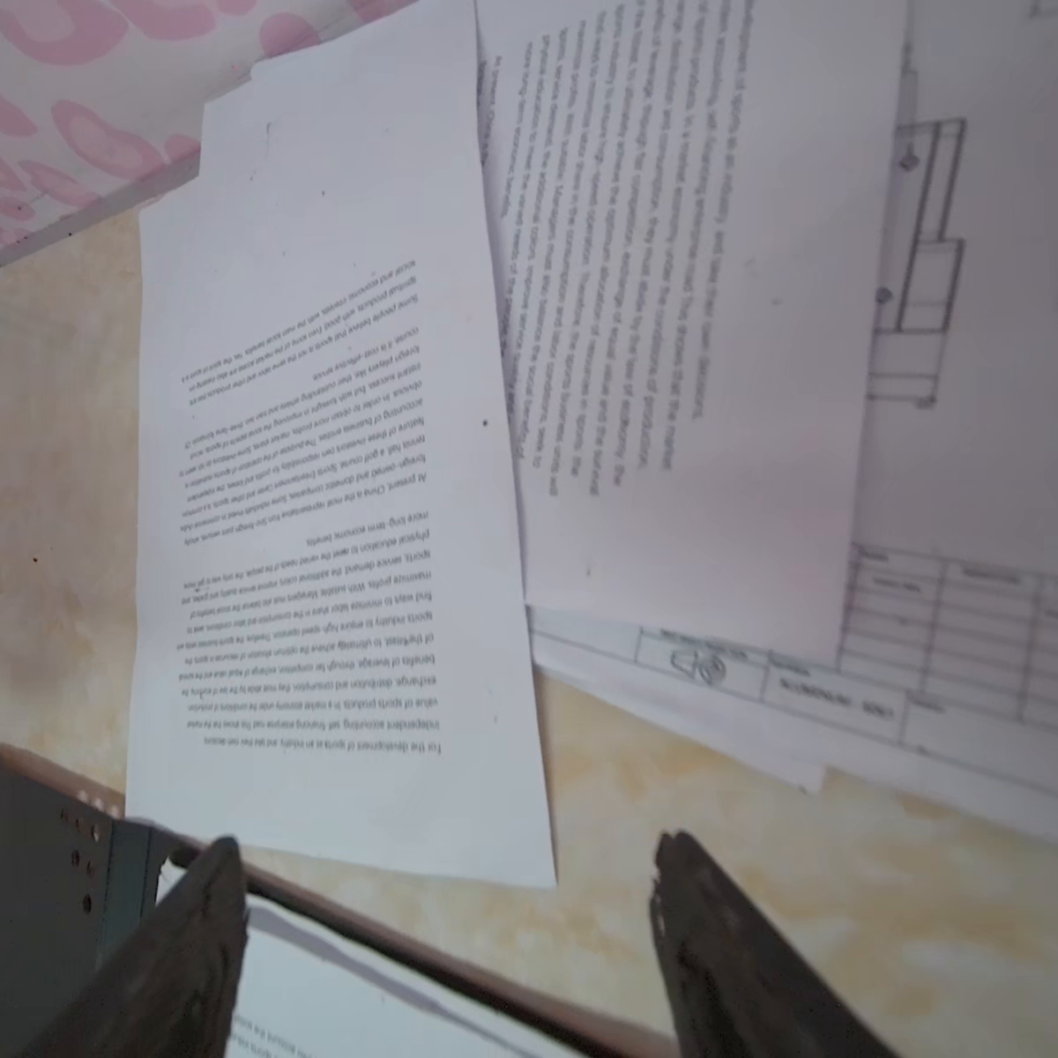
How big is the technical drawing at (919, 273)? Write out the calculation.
Actual span ≈ 6.1 cm
Endpoints: (904, 400), (939, 120)
Apparent span = √((939 - 904)² + (400 - 120)²) = 282 px
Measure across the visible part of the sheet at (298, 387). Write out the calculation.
Actual span ≈ 30.8 cm
Endpoints: (271, 100), (343, 859)
Apparent span = √((343 - 271)² + (859 - 100)²) = 762 px
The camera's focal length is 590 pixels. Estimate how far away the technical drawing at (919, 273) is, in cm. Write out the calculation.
Depth = focal length · actual span / apparent span = 590 · 6.1 / 282 = 12.8 cm
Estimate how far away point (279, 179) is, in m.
0.27
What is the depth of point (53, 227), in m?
0.45
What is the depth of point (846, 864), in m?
0.13
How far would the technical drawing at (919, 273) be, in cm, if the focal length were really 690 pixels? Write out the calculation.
Depth = focal length · actual span / apparent span = 690 · 6.1 / 282 = 14.9 cm
